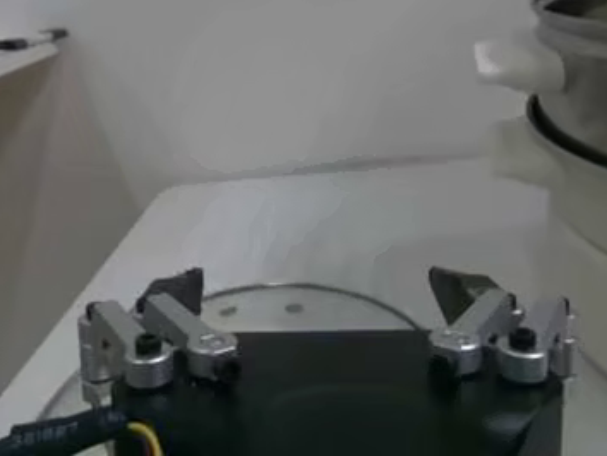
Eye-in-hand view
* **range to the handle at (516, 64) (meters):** 0.317
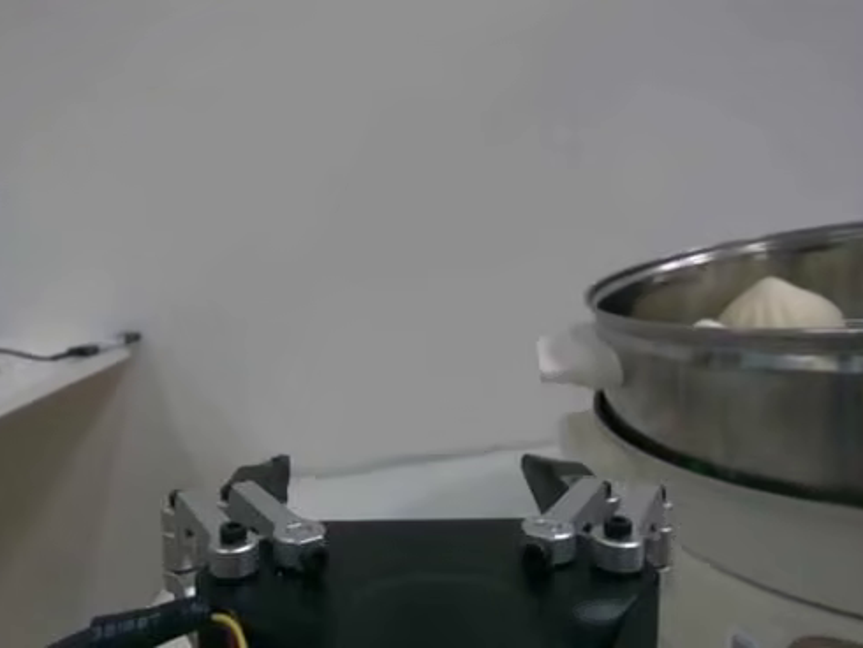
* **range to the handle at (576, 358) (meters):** 0.332
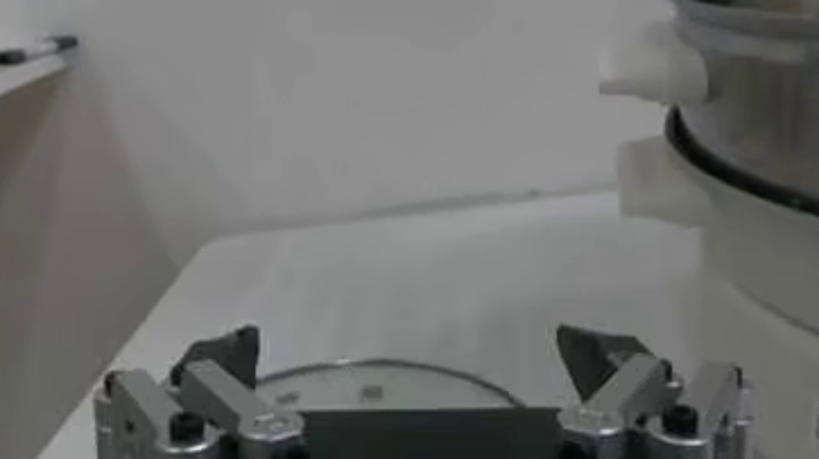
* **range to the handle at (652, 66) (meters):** 0.321
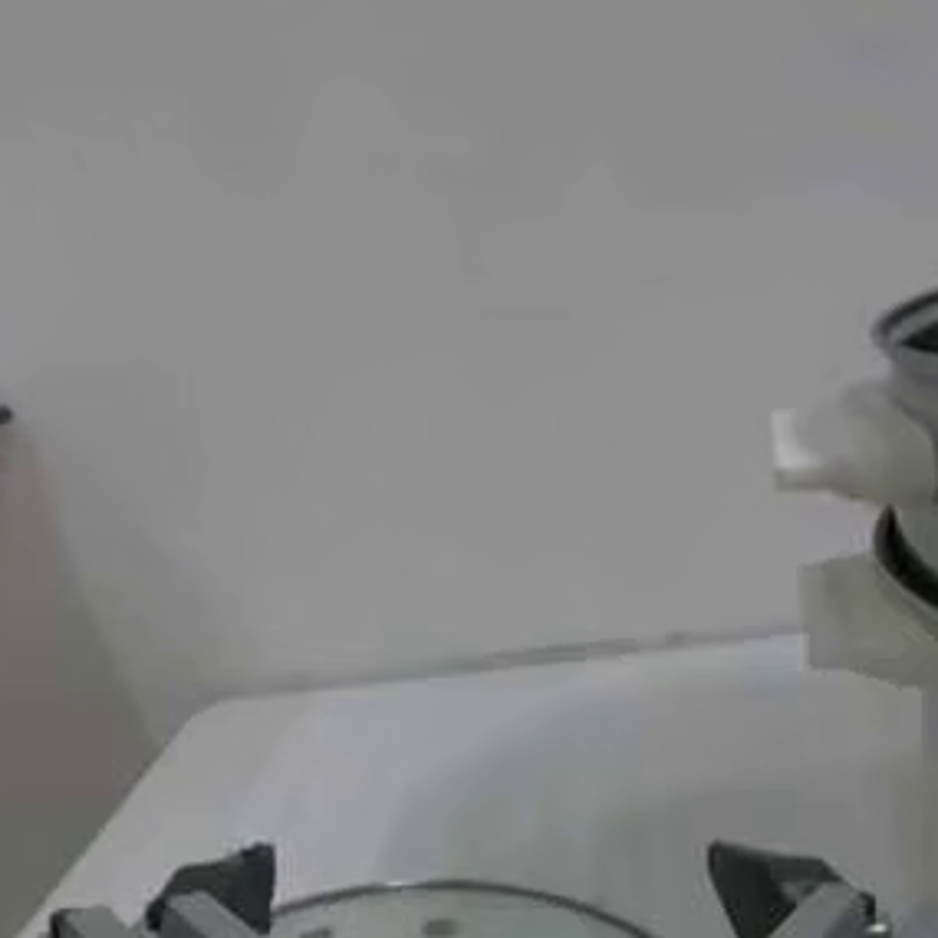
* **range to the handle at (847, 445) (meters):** 0.319
